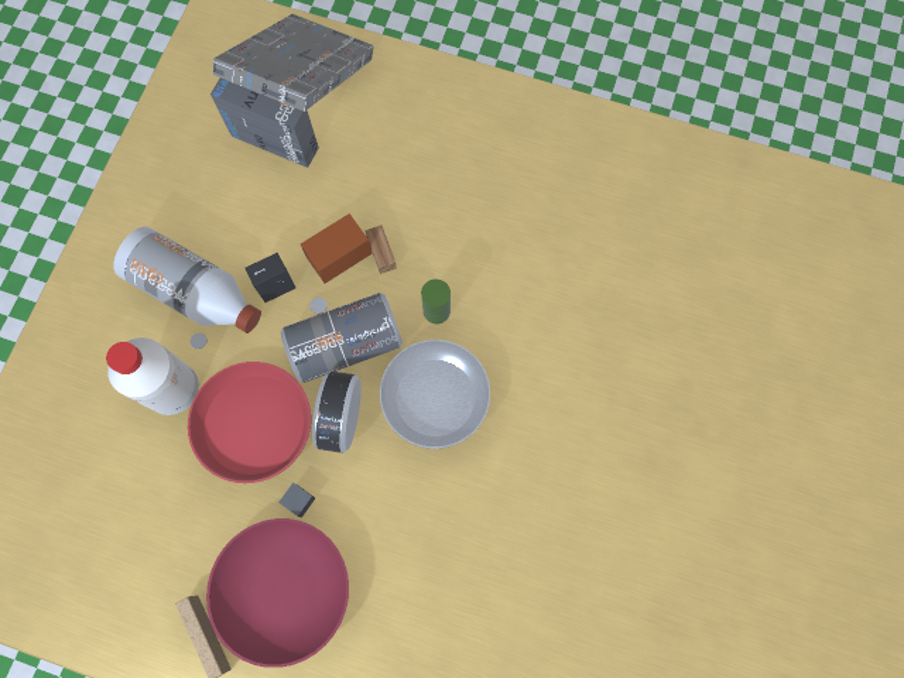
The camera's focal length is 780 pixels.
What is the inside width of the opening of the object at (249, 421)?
Around 13.0 centimetres.

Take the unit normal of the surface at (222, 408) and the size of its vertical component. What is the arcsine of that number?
Around 90 degrees.

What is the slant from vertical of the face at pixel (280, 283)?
Around 0 degrees.

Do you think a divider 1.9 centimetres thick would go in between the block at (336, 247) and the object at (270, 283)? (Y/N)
Y.

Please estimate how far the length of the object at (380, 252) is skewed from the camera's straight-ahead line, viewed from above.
Around 21 degrees.

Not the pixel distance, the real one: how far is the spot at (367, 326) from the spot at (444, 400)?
Around 12.2 centimetres.

